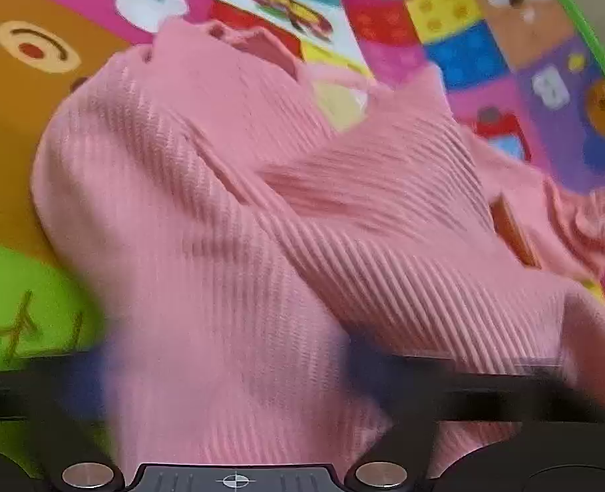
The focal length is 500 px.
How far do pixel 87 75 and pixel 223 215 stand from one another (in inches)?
6.16

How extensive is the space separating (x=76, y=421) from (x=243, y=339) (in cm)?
5.7

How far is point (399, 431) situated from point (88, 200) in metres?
0.112

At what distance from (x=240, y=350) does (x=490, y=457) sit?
0.073m

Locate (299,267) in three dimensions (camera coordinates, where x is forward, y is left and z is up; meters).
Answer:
(0.137, 0.001, -0.006)

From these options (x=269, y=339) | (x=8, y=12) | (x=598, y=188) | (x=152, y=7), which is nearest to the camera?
(x=269, y=339)

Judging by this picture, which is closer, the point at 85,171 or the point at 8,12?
the point at 85,171

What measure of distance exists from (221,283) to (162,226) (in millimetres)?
25

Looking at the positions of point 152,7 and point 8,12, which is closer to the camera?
point 8,12

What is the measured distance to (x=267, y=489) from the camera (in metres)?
0.063

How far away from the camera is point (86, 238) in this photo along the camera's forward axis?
14.0 cm

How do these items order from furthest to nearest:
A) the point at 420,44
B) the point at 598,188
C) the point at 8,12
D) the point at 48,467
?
the point at 420,44
the point at 598,188
the point at 8,12
the point at 48,467

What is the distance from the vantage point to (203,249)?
135mm

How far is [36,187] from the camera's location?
0.522 feet

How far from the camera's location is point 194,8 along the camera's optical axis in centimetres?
39.8

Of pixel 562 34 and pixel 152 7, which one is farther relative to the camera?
pixel 562 34

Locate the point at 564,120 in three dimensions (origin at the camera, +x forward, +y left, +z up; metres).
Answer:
(0.482, -0.293, 0.131)

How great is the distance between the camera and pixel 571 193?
1.413 ft

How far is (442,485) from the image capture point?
2.53 inches

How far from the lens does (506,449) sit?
0.231ft

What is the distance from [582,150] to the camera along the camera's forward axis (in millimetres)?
461

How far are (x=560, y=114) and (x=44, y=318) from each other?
53.3 cm

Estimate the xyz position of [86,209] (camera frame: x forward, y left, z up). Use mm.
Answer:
(140, 65, 11)
